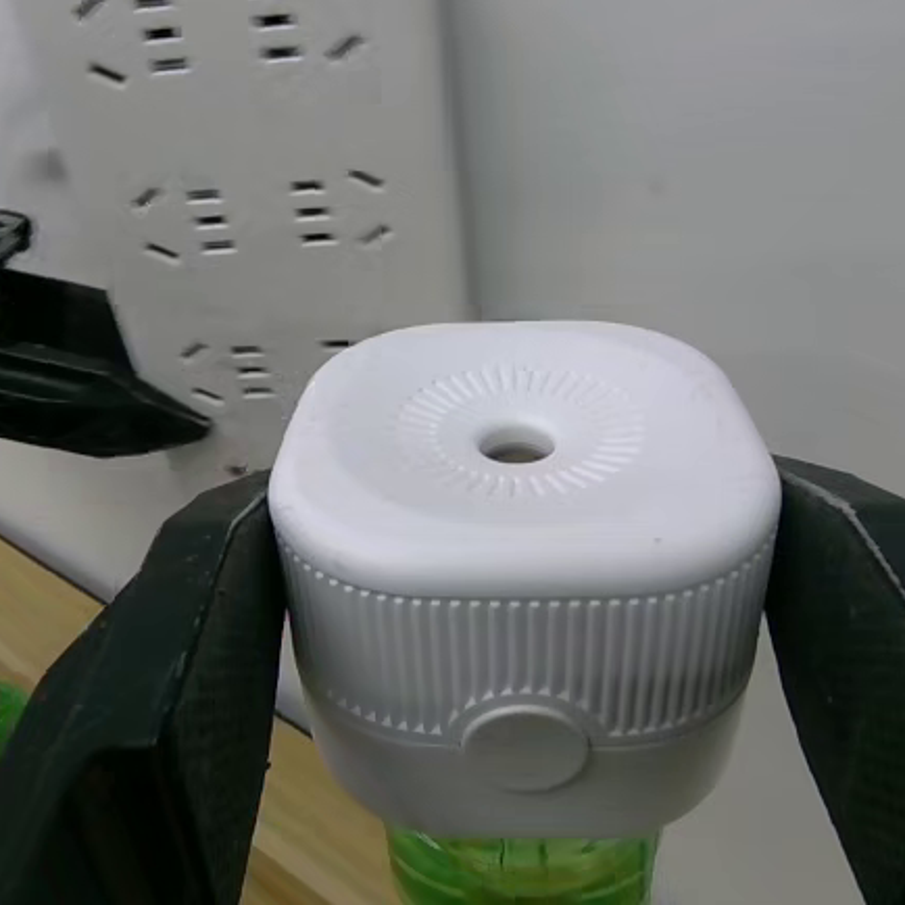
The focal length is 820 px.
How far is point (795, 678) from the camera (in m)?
0.083
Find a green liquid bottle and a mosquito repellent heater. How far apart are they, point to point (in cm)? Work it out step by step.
Green liquid bottle: pixel (511, 868), depth: about 9.3 cm
Mosquito repellent heater: pixel (520, 532), depth: about 7.6 cm
Gap across the image: about 4.2 cm
Depth gap = 9.3 - 7.6 = 1.7 cm
Straight-line distance = sqrt(gap across the image^2 + depth gap^2) = sqrt(4.2^2 + 1.7^2) = 4.5 cm
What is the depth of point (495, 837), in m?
0.086
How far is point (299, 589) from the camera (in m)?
0.082
